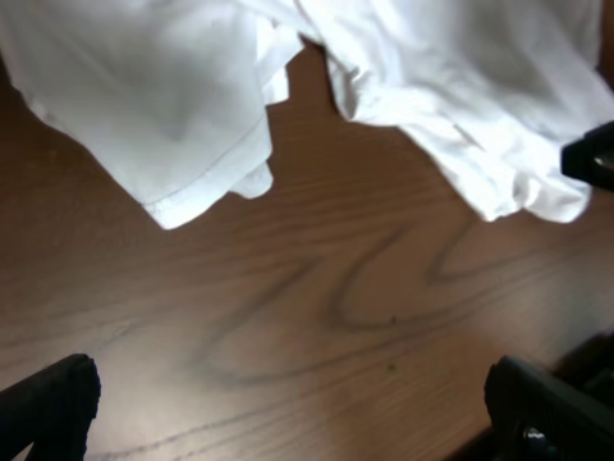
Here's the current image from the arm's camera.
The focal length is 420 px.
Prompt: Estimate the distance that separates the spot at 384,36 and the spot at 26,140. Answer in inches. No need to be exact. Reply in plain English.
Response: Going straight from the spot at 384,36 to the spot at 26,140 covers 9 in.

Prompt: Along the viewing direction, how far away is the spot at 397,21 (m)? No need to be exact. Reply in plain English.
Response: The depth of the spot at 397,21 is 0.30 m.

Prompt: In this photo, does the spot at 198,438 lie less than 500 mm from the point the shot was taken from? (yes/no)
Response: yes

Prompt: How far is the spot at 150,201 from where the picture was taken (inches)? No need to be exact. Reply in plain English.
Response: Looking through the camera, the spot at 150,201 is about 8 in away.

